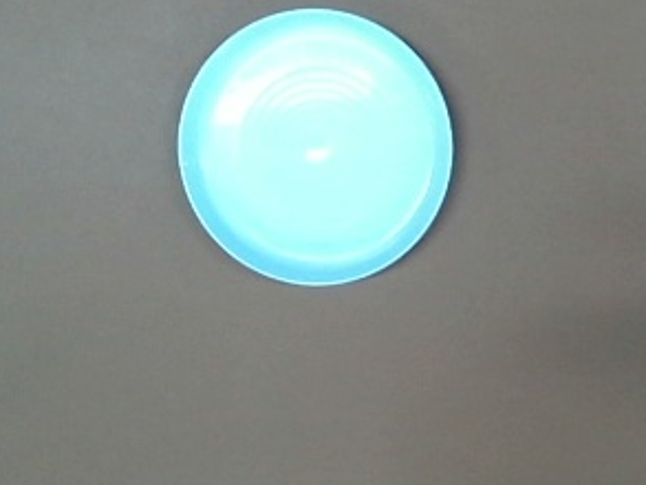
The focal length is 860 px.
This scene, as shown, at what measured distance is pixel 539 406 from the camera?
0.593m

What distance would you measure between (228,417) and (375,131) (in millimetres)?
233

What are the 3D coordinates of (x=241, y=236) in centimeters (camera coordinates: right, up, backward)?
(-5.4, 0.4, -60.8)

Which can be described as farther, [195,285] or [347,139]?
[195,285]

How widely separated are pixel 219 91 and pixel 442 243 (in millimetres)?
185

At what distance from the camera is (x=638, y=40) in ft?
1.802

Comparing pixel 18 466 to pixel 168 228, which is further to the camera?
pixel 18 466

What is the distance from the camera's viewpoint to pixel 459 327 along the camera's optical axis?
59.6cm

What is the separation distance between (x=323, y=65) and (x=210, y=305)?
18.8 centimetres

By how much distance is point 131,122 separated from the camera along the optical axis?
24.46 inches

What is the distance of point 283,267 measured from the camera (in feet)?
1.976

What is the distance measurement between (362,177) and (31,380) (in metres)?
0.286

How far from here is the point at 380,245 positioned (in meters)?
0.590

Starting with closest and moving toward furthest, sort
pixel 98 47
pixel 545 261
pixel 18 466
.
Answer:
pixel 545 261 → pixel 98 47 → pixel 18 466

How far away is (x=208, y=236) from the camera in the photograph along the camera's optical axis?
62.2 centimetres

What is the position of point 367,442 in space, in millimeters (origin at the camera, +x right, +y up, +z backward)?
(33, -143, -619)

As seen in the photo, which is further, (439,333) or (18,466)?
(18,466)

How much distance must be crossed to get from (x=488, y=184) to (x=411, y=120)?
2.71 inches

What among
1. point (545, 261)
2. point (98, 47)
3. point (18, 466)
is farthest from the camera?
point (18, 466)

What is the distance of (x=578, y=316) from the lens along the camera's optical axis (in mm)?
580

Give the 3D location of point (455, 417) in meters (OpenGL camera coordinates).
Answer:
(0.095, -0.125, -0.605)

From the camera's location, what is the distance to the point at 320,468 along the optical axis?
0.628m

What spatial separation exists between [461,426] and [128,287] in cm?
25.7
